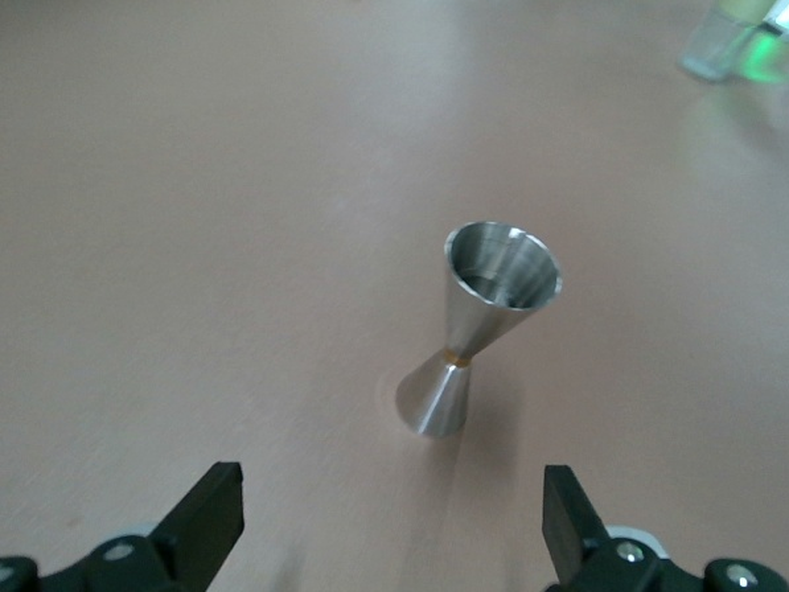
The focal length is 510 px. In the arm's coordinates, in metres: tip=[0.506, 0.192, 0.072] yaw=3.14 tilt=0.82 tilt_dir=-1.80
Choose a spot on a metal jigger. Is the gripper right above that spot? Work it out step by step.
Metal jigger: at (504, 278)
Going straight down, the gripper lands at: (361, 542)
Gap right in the image: about 0.045 m
Gap up in the image: about 0.086 m
Image right, in the arm's axes = (cos(yaw), sin(yaw)) = (cos(3.14), sin(3.14)) = (-1.000, 0.002)
Image up, in the arm's axes = (-sin(yaw), cos(yaw)) = (-0.002, -1.000)
Move = gap right * image right + gap up * image up = 0.045 * (-1.000, 0.002) + 0.086 * (-0.002, -1.000) = (-0.045, -0.086) m
Goal = tip + move = (0.506, 0.192) + (-0.045, -0.086) = (0.461, 0.106) m
Distance to move = sqrt((-0.045)^2 + (-0.086)^2) = 0.097 m
Lined up (within 0.02 m)? 0.097 >= 0.02, so no
